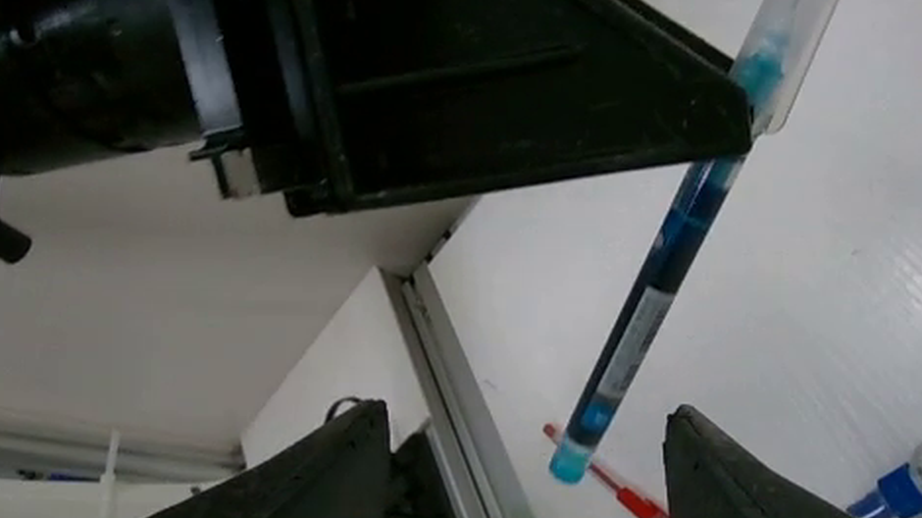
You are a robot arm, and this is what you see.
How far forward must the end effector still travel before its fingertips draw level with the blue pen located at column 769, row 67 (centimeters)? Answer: 5.0 cm
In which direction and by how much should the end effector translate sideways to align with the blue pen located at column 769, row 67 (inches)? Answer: Right 1.8 in
